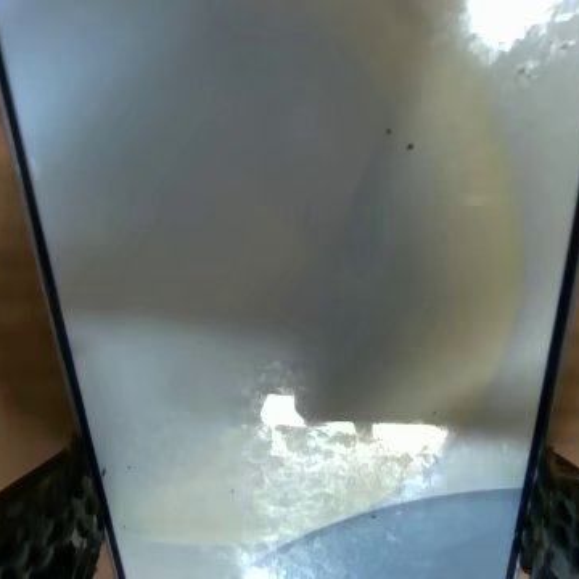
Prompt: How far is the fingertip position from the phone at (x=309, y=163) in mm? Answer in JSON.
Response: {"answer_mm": 56}

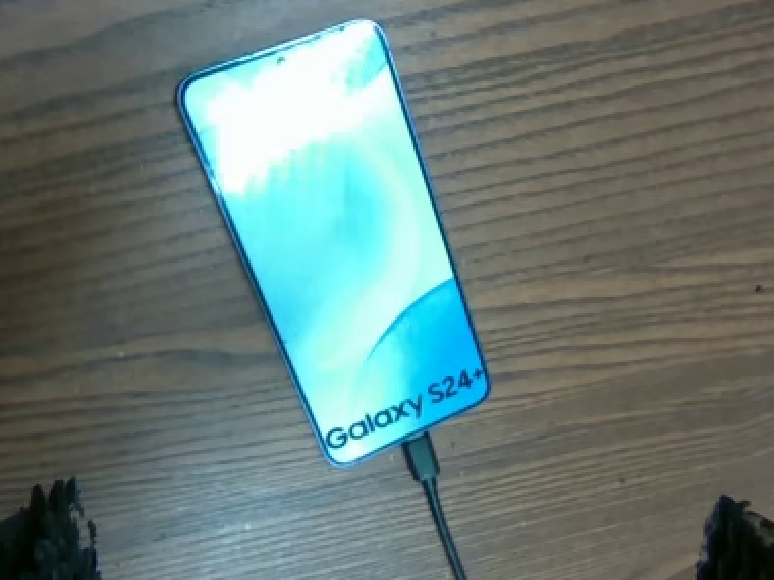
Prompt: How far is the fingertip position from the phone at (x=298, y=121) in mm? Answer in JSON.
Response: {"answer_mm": 171}

